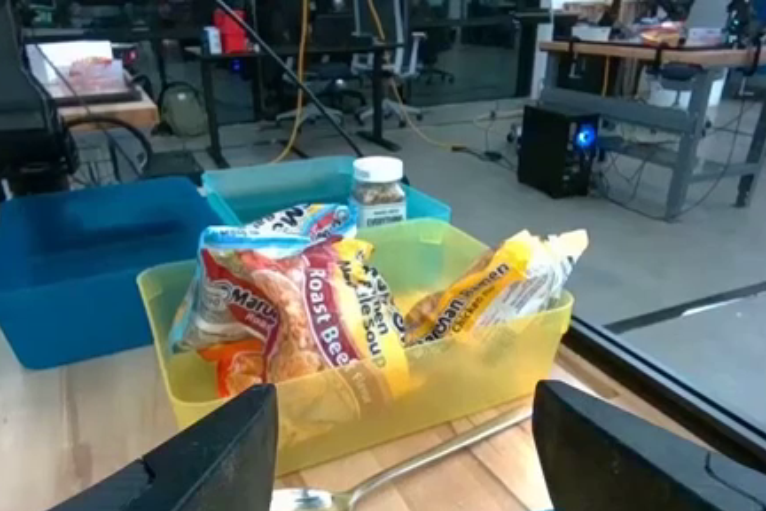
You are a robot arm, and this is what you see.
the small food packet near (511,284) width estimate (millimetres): 41
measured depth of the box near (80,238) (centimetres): 62.6
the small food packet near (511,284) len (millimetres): 113
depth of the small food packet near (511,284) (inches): 13.0
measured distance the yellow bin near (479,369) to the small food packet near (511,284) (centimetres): 5.6
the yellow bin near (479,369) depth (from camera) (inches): 13.8
